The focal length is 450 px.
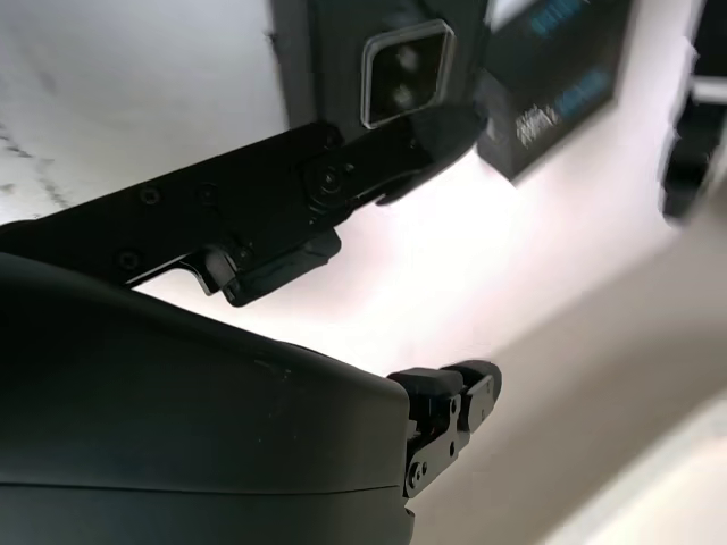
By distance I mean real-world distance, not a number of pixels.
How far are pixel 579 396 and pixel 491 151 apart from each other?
624 mm

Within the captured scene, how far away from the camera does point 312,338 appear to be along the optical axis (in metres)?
0.346

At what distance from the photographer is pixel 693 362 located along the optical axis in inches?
29.67

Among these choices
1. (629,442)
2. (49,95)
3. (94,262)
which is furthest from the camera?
(629,442)

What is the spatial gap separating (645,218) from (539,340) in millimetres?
217

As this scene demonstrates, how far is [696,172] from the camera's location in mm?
285

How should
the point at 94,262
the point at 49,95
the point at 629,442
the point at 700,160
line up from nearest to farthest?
the point at 94,262, the point at 49,95, the point at 700,160, the point at 629,442

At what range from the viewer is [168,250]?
7.3cm

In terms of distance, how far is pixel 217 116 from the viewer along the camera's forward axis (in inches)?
7.48

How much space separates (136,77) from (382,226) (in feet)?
0.561

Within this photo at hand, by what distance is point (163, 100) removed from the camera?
0.572 feet

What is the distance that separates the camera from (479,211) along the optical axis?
34.9 centimetres

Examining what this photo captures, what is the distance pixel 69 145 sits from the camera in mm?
169

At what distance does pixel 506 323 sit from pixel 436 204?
0.899 feet

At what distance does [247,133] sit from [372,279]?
162 mm

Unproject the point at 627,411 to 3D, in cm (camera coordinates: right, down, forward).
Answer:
(42.0, 22.8, 73.1)

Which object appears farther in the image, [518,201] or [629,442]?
[629,442]

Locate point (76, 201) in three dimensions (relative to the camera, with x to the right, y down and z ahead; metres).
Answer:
(-0.124, -0.030, 0.186)

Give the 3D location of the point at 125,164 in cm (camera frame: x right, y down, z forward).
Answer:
(-10.3, -4.6, 18.5)

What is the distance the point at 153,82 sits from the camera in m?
0.168

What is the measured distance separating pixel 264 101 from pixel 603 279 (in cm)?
56.0

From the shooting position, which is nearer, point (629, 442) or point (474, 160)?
point (474, 160)

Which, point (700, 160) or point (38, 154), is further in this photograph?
point (700, 160)
